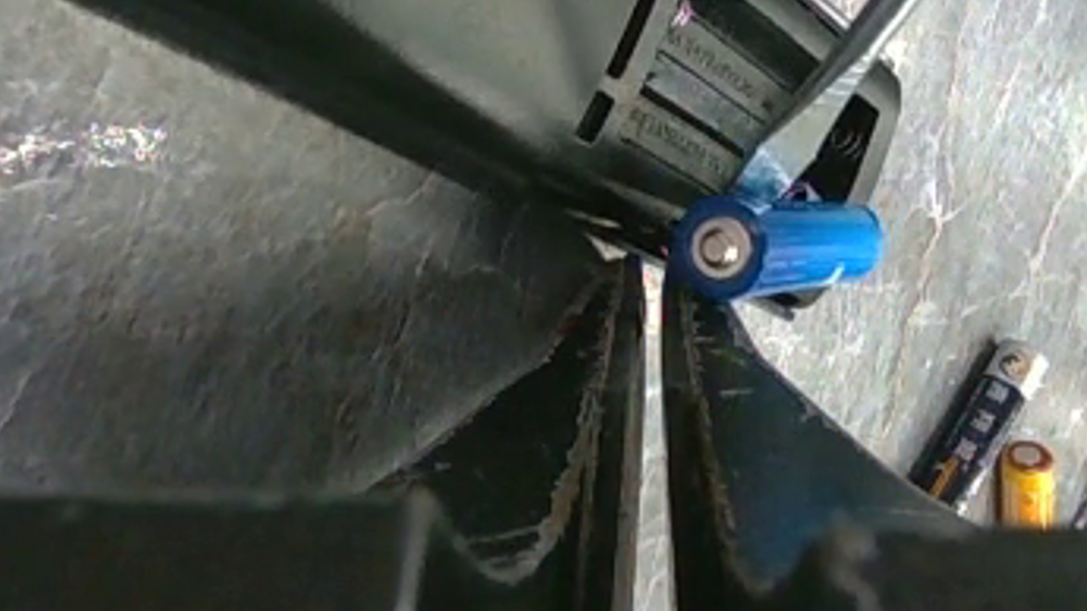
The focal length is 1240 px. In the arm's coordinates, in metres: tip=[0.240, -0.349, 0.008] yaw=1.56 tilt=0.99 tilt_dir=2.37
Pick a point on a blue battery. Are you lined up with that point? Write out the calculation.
Blue battery: pixel (738, 247)
Where the gripper would land if lowered straight down: (642, 284)
Error right in the image ≈ -0.004 m
Error up in the image ≈ 0.010 m
Image right, in the arm's axes = (cos(yaw), sin(yaw)) = (cos(1.56), sin(1.56)) = (0.011, 1.000)
Image up, in the arm's axes = (-sin(yaw), cos(yaw)) = (-1.000, 0.011)
Move = error right · image right + error up · image up = -0.004 · (0.011, 1.000) + 0.010 · (-1.000, 0.011) = (-0.010, -0.004) m
Target = tip + move = (0.240, -0.349) + (-0.010, -0.004) = (0.230, -0.353) m
Distance to move = √((-0.010)² + (-0.004)²) = 0.011 m
Lined up (within 0.02 m)? 0.011 < 0.02, so yes
